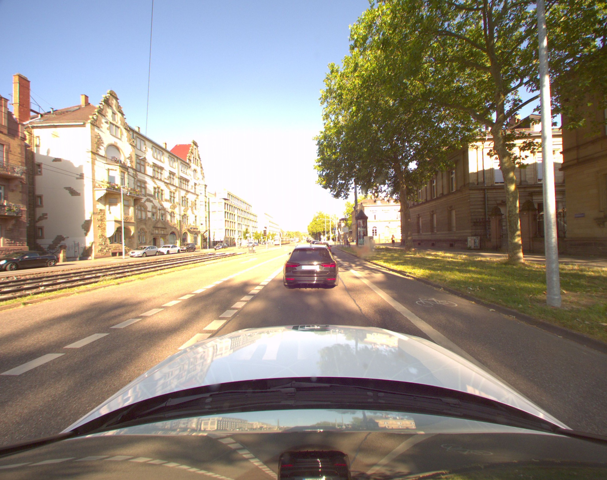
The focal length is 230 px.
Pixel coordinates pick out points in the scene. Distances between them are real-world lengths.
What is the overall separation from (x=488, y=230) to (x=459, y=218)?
2.55 metres

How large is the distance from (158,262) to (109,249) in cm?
1465

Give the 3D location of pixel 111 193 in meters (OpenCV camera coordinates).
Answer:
(-24.97, -5.64, 28.96)

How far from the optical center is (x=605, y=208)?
10.8 meters

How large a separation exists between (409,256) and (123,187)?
117ft

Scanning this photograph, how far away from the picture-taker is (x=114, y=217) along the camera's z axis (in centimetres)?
2911

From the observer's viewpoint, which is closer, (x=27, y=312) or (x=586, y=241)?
(x=27, y=312)

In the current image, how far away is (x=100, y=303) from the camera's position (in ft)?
18.8

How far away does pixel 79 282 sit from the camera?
10.4 m

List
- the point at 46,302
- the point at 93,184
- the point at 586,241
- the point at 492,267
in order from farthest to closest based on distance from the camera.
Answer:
the point at 93,184 > the point at 586,241 > the point at 492,267 > the point at 46,302

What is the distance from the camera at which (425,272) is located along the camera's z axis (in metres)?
9.13

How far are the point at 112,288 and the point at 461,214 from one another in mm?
25121

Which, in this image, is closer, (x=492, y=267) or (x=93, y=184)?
(x=492, y=267)

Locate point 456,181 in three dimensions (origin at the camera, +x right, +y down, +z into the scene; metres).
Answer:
(14.35, -5.43, 21.95)

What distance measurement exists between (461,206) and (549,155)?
1924 cm

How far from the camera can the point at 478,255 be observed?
14.0 metres

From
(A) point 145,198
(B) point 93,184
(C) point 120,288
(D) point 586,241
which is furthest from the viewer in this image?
(A) point 145,198

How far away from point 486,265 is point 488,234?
13.0 meters

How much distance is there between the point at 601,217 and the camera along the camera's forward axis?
10.9 meters

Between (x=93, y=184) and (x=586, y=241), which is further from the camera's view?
(x=93, y=184)

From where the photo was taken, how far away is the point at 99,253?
27679 millimetres

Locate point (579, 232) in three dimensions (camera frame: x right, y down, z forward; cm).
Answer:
(1416, -29, 1186)

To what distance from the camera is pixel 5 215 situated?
19.4m
